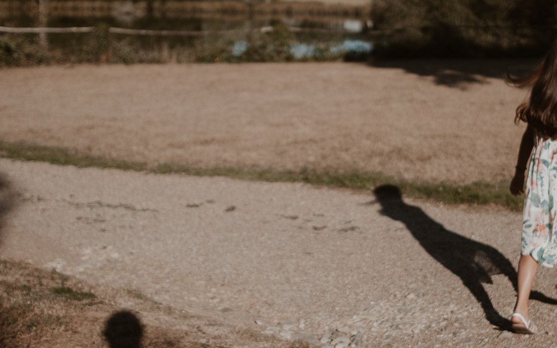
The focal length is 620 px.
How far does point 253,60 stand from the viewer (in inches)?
1041

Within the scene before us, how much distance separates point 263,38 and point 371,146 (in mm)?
16419

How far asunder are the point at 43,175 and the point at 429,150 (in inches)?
238

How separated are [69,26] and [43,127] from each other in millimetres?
35990

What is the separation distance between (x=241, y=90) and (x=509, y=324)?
15.5 metres

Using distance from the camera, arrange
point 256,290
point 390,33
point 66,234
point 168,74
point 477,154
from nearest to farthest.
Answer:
point 256,290 < point 66,234 < point 477,154 < point 168,74 < point 390,33

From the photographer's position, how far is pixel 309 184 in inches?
344

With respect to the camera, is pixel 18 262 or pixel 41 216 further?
pixel 41 216

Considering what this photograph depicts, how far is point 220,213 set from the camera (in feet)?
24.7

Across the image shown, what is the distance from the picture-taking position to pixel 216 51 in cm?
2606

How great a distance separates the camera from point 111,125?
13650mm

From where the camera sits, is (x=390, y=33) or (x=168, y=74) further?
(x=390, y=33)

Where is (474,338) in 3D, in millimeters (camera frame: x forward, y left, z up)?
(4021, -1331, -1114)

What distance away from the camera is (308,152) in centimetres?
1076

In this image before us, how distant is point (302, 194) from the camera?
26.9 ft

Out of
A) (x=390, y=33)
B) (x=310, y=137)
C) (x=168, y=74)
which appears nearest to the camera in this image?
(x=310, y=137)

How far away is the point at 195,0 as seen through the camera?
7828 cm

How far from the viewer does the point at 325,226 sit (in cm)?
684

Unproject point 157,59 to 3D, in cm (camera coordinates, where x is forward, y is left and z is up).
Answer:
(2532, 463, 439)

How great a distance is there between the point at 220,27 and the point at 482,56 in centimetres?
2617

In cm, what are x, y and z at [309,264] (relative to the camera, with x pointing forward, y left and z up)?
(574, -29, -84)

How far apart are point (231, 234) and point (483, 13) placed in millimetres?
28784

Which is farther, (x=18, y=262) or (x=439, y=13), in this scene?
(x=439, y=13)
